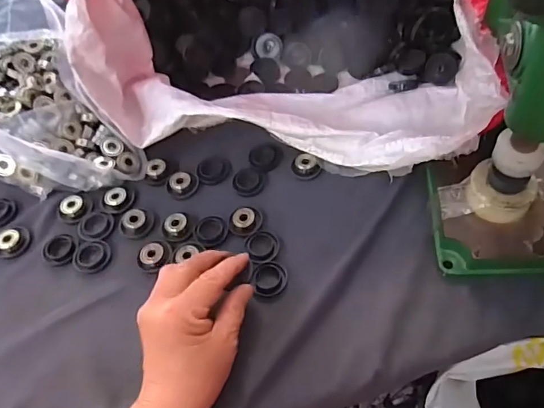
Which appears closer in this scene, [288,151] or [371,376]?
[371,376]

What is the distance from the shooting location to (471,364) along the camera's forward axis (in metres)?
0.46

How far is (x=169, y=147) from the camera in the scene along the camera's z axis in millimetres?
512

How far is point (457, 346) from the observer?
35.7cm

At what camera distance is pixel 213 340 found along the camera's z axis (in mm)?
330

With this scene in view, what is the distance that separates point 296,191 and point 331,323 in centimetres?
14.7

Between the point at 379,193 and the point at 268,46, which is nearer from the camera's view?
the point at 379,193

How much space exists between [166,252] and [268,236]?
0.317 feet

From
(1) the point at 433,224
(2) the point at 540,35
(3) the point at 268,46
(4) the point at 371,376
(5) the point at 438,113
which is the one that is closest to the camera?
(2) the point at 540,35

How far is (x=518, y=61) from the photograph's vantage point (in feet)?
0.91

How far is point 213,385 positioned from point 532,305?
0.917 ft

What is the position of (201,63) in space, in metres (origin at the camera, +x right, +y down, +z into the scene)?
(-0.081, -0.169, 0.562)

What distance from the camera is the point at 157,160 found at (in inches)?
19.57

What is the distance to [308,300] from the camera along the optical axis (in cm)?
39.3

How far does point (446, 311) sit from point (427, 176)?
14.0 cm

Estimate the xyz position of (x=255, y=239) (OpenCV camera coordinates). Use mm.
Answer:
(-15, 34, 439)

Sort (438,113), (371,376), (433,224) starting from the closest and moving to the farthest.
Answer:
(371,376) → (433,224) → (438,113)

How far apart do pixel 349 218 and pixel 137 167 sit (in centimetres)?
23.5

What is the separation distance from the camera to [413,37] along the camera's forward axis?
515mm

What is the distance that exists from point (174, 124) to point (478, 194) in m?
0.30

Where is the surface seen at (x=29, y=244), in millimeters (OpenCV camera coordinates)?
(-236, 41, 478)

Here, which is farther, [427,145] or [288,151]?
[288,151]

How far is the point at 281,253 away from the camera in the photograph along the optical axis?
1.401ft
